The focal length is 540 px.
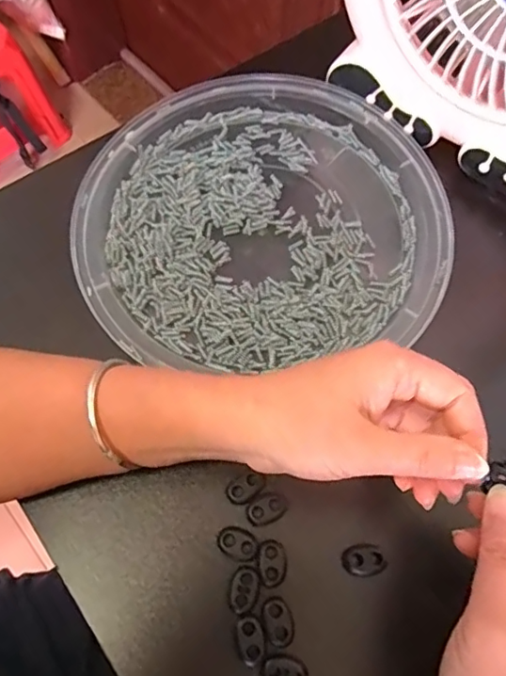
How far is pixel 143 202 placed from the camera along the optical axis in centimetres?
36.8

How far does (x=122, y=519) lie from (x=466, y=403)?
24.1 cm

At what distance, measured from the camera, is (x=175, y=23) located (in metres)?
1.363

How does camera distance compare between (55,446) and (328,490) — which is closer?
(55,446)

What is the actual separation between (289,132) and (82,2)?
138.8 centimetres

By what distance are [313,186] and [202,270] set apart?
102 millimetres

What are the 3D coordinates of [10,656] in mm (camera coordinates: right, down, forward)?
(-167, 219, 371)

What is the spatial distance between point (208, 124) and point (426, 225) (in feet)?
0.576

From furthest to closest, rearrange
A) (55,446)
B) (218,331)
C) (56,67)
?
(56,67) → (218,331) → (55,446)

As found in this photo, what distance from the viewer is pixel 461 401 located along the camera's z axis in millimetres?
243

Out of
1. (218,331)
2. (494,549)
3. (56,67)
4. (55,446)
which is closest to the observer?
(494,549)

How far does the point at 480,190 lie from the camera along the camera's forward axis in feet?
1.299

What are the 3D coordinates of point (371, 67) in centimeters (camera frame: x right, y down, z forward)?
(8.5, -19.4, 38.6)

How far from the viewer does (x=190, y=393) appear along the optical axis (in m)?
0.247

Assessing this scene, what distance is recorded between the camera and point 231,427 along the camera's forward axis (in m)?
0.239

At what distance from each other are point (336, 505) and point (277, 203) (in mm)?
212

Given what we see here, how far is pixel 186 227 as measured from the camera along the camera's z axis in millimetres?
360

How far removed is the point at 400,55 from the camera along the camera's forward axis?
373 millimetres

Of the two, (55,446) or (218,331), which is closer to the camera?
(55,446)

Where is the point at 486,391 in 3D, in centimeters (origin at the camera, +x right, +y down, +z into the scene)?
(18.3, 4.2, 42.1)

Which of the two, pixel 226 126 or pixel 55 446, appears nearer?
pixel 55 446

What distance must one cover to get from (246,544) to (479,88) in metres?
0.328

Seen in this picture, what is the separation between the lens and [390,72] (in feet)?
1.247
